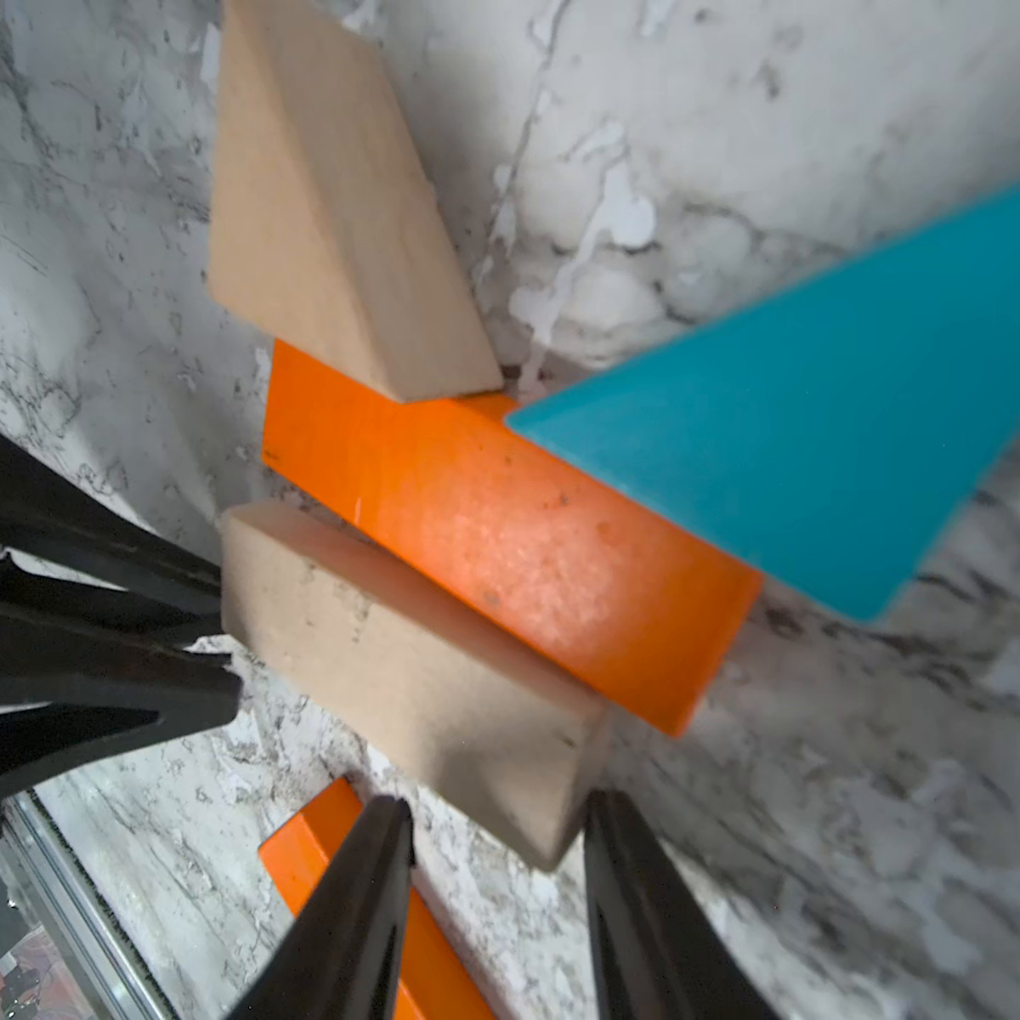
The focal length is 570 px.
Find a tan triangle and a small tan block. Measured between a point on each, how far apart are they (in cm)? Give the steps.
Tan triangle: pixel (332, 252), depth: about 7.4 cm
Small tan block: pixel (473, 713), depth: about 8.6 cm
Gap across the image: about 6.2 cm
Depth gap = 8.6 - 7.4 = 1.2 cm
Total distance = sqrt(gap across the image^2 + depth gap^2) = sqrt(6.2^2 + 1.2^2) = 6.3 cm
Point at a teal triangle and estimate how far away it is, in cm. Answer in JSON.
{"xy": [813, 427], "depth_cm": 4.9}
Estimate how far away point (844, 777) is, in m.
0.08
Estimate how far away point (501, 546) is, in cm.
8.7
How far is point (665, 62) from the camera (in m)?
0.07
